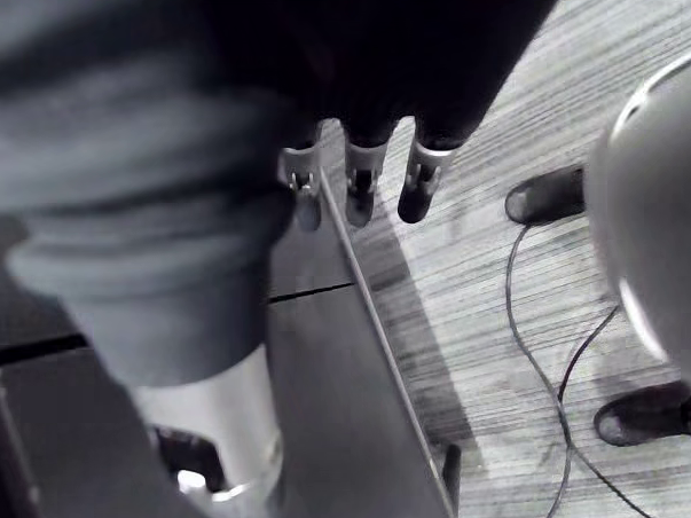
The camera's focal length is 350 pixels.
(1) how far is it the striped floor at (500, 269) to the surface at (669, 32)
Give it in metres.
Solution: About 0.367 metres.
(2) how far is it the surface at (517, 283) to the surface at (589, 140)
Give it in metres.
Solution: About 0.224 metres.
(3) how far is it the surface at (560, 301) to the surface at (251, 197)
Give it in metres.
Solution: About 0.589 metres.
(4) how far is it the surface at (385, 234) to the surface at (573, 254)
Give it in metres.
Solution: About 0.296 metres.
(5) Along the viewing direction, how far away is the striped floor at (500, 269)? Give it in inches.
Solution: Looks like 22.2 inches.
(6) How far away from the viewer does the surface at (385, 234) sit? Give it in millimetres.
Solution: 646 millimetres from the camera.
